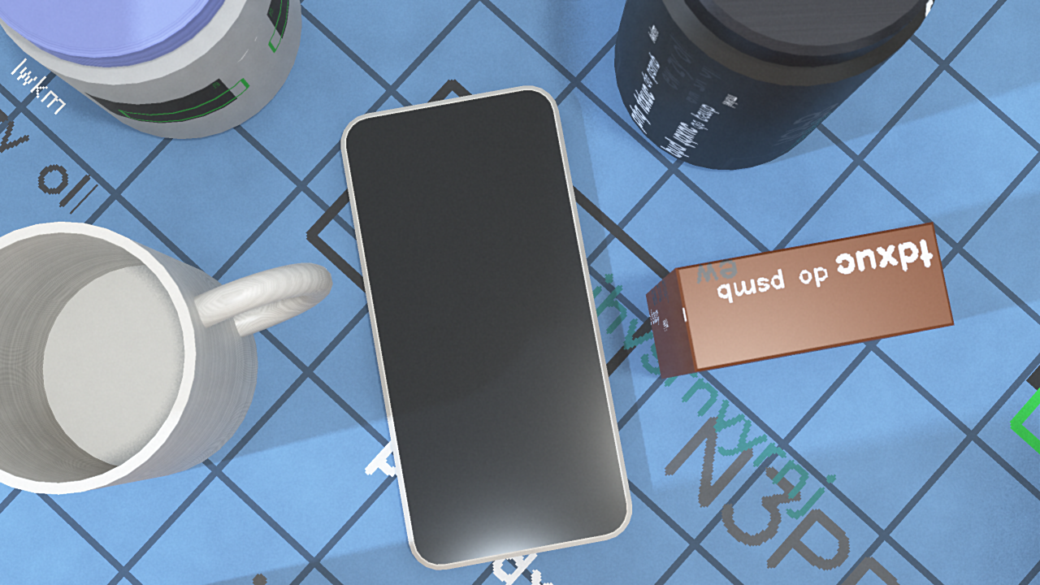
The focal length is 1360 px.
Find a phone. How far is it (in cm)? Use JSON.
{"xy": [485, 328], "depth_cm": 46.2}
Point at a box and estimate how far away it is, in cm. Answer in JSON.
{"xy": [799, 300], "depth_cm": 38.0}
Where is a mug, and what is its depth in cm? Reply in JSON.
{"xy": [125, 356], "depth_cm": 46.5}
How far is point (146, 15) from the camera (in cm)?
37.3
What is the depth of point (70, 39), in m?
0.372
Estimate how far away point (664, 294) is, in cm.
41.8
